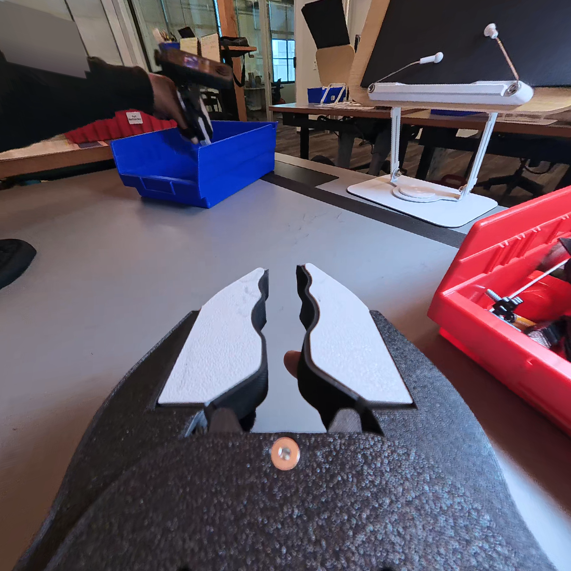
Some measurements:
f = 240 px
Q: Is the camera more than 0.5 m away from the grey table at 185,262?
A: no
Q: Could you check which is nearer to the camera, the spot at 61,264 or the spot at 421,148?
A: the spot at 61,264
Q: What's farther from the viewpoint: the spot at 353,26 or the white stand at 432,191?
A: the spot at 353,26
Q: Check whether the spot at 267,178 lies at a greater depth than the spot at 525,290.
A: yes
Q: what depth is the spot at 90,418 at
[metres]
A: around 0.170 m
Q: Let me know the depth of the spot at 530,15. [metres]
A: around 0.262 m
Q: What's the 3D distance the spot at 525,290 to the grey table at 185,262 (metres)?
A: around 0.362 m
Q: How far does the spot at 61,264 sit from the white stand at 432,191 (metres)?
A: around 0.611 m
